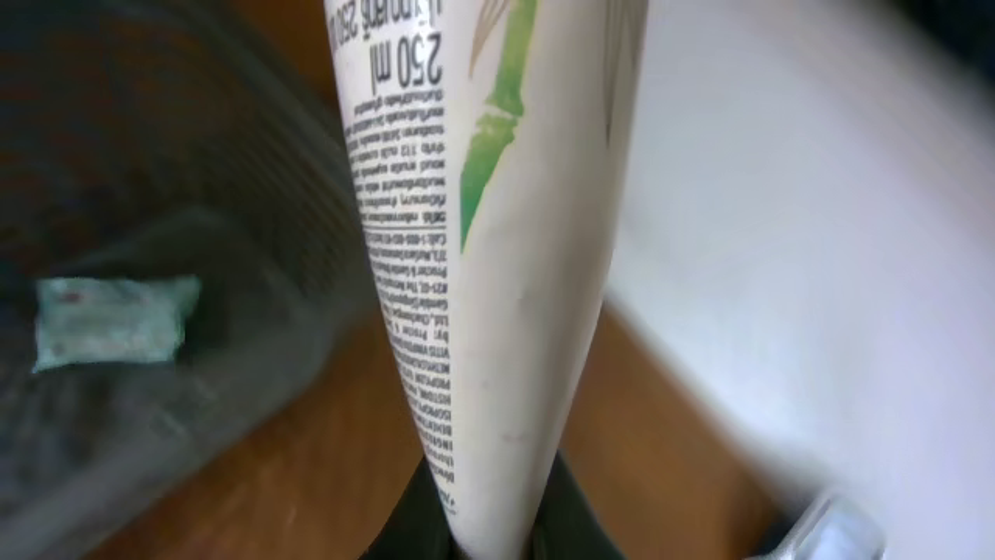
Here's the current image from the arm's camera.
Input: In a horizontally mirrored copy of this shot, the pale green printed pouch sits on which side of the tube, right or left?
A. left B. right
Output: B
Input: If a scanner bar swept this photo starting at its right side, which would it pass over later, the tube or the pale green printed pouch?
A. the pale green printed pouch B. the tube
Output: A
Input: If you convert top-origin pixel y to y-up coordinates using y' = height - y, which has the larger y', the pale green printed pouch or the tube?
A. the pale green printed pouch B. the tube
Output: B
